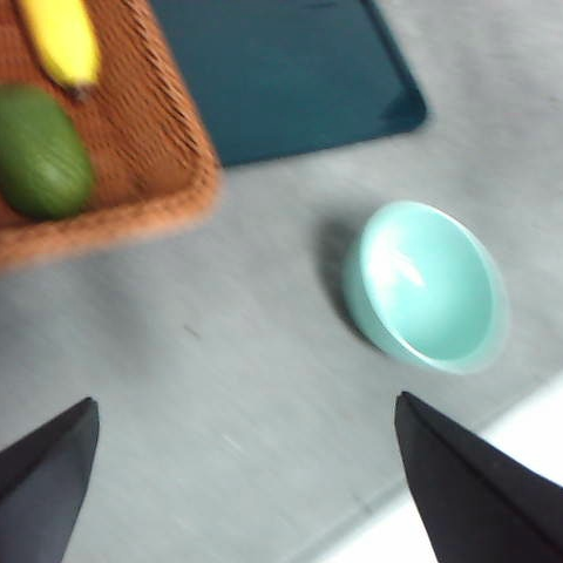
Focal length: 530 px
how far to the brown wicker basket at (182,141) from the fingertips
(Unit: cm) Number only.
23.9
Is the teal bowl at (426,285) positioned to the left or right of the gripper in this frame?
right
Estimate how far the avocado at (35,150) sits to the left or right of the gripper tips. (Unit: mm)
111 to the left
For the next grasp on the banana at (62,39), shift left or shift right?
left
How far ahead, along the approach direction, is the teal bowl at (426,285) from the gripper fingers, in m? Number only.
0.304
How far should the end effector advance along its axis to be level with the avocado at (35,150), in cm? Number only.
17.8
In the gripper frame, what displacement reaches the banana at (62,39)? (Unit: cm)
11.5 to the left, then 9.6 up, then 25.3 forward
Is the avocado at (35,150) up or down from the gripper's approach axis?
up
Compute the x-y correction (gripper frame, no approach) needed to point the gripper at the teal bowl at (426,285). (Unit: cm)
14.4 to the right, then 8.5 down
